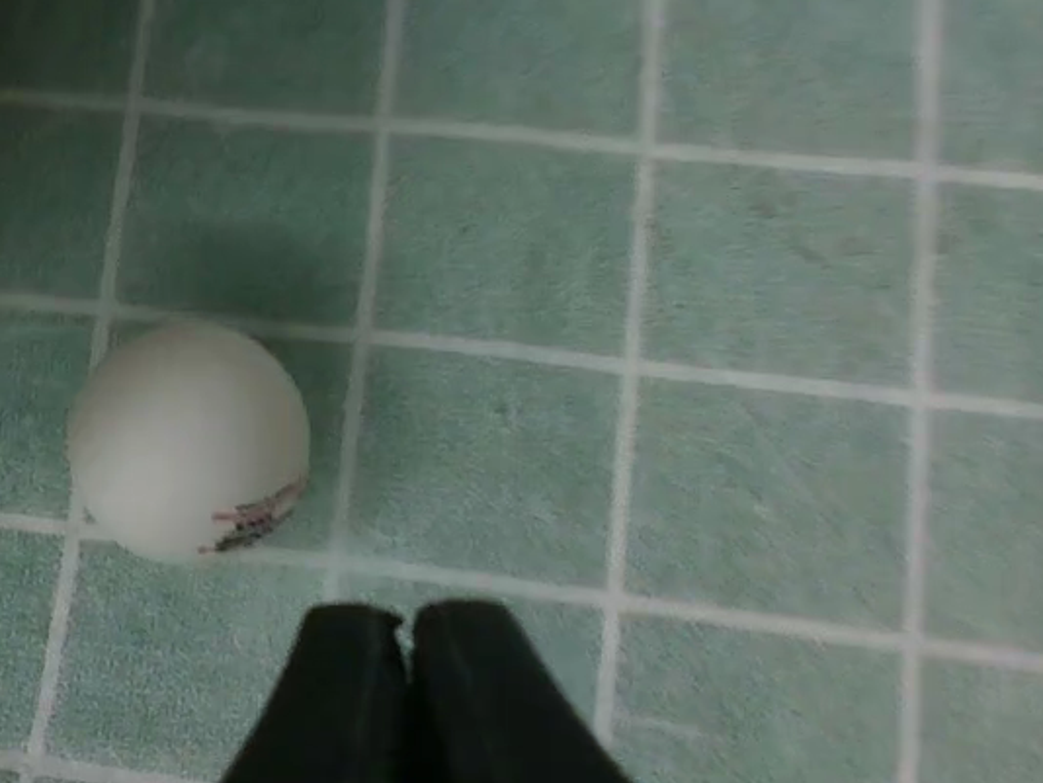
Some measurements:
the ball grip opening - 4.0 cm
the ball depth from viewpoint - 28.2 cm
